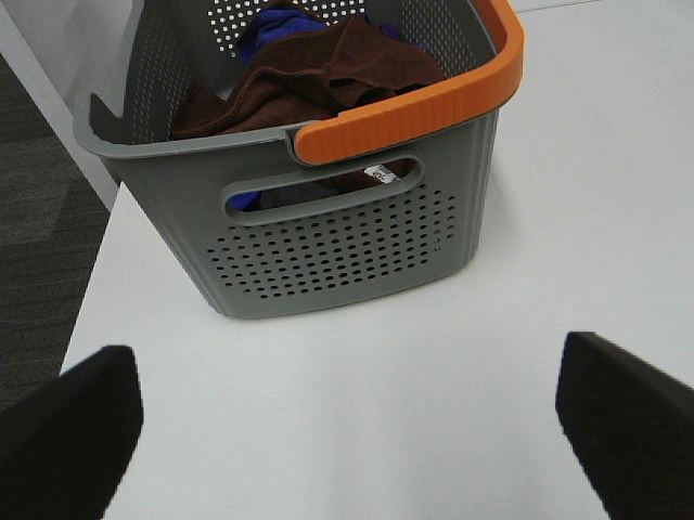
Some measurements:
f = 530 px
Q: If I'm looking through this camera, how far away is the point at 670,144 in centimeters?
A: 49
Q: Estimate the camera's range to the basket at 326,233. Report lengths in centimeters.
A: 35
Q: Is it the point at 602,99 or the point at 521,377 that's farther from the camera?
A: point at 602,99
Q: How far is the point at 594,453 from where the picture was taken in centimeters?
A: 11
Q: I need the actual distance from the point at 602,99 to the basket at 326,233, not the on-screen one. Report lengths in centimeters.
A: 36
Q: Please identify which of the point at 466,183 and the point at 15,116 is nearest the camera.
A: point at 466,183
Q: How long would a straight line from the point at 466,183 to the point at 670,144 be in centimeters?
A: 27
Q: Not the pixel distance, the real one: how far is the point at 594,453 from the point at 521,377 in centimeters?
A: 28
